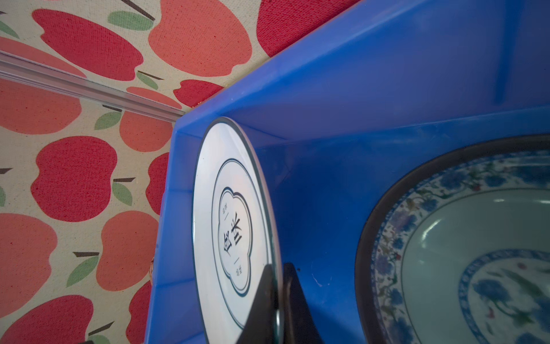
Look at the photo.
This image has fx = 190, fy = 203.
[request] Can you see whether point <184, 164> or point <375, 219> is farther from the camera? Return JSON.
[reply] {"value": "point <184, 164>"}
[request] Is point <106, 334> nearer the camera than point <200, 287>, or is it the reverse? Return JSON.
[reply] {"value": "point <200, 287>"}
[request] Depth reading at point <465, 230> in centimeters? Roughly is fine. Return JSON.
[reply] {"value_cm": 10}
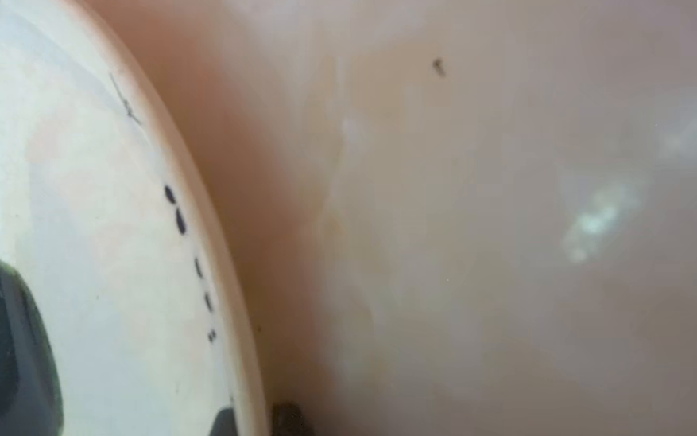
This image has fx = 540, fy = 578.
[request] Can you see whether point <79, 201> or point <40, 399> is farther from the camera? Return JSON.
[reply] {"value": "point <40, 399>"}
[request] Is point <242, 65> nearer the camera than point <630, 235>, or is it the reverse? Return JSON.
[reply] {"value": "point <630, 235>"}
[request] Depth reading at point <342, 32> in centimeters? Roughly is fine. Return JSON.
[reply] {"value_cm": 7}
